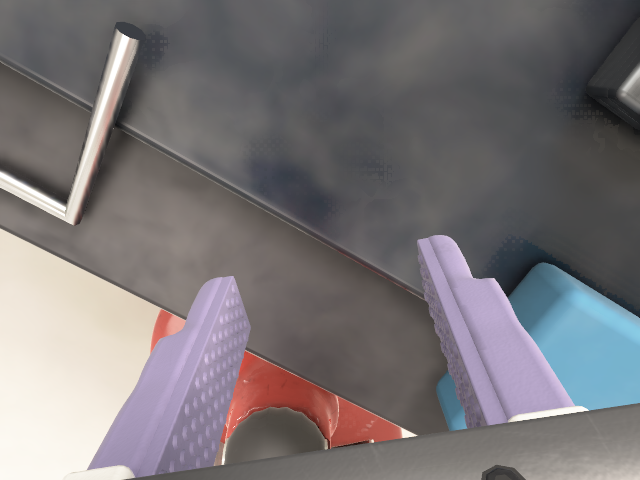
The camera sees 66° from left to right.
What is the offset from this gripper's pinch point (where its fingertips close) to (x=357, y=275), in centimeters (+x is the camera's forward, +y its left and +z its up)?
(7.9, -1.4, -0.3)

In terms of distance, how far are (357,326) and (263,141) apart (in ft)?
0.34

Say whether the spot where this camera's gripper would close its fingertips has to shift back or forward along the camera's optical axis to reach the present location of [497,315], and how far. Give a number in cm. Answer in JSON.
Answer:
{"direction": "back", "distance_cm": 5.0}

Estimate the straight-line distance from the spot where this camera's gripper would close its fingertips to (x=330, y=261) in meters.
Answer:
0.08

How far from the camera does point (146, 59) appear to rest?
18.2 centimetres

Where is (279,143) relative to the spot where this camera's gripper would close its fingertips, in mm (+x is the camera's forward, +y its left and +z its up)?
(42, 19, 52)

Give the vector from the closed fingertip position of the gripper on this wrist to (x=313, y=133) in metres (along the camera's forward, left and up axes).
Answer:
(0.040, 0.006, 0.056)

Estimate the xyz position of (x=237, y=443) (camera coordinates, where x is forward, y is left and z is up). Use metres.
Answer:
(0.515, 0.086, -0.213)

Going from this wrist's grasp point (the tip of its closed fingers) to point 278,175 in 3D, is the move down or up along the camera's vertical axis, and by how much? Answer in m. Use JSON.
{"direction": "up", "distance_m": 0.040}

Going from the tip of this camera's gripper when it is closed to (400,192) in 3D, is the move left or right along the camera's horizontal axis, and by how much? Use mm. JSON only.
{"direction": "right", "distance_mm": 30}

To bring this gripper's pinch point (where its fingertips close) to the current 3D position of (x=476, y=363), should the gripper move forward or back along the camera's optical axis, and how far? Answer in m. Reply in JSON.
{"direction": "back", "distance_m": 0.061}

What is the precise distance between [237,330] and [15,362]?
50.07 inches

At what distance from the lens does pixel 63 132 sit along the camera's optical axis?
0.21m

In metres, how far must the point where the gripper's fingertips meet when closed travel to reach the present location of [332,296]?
0.08

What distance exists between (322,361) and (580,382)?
0.12m

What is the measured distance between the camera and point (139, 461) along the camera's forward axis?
3.42 inches

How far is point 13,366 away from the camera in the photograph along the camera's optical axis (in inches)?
46.22

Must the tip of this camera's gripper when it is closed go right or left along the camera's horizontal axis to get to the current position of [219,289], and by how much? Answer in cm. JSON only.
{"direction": "left", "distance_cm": 3.3}

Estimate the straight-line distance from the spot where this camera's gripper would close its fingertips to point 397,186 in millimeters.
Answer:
66

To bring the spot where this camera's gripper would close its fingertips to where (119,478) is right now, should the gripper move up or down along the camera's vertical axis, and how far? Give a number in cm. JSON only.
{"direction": "down", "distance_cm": 2.5}
